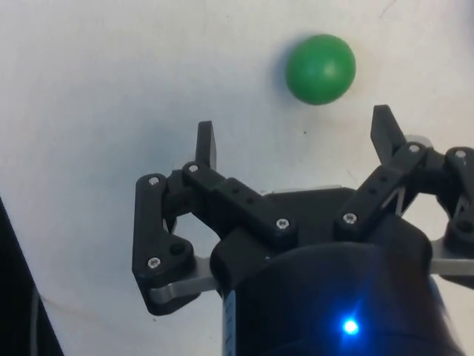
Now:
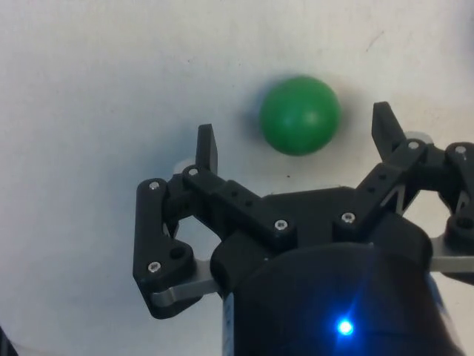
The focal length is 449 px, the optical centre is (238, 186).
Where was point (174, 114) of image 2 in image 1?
[209, 64]
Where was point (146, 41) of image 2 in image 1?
out of view
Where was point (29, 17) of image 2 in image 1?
out of view
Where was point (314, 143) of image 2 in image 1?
[330, 90]
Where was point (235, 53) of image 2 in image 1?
[267, 11]
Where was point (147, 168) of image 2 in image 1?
[180, 115]
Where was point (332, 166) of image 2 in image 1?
[342, 123]
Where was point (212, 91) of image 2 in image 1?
[245, 45]
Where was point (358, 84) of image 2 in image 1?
[370, 46]
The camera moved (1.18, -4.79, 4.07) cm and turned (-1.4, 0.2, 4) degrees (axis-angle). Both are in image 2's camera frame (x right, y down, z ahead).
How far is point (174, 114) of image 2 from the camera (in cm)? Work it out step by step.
Same point in image 1: (209, 64)
Lens distortion: small
With the camera's turn undone = (209, 64) rotated by (1.4, -0.2, -4) degrees = (198, 55)
Disparity in y = 55 - 114 = -59 px
Pixels from centre = 55 - 186 = -131 px
Depth = (focal length * move down - pixels from centre * move ahead) / disparity = (449 * (-4.79) - (-131) * 4.07) / (-59) = (-2150.71 - (-533.17)) / (-59) = -1617.54 / (-59) = 27.4 cm
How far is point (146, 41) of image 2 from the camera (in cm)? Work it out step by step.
Same point in image 1: out of view, so can't triangulate
Depth ≈ 24.7 cm
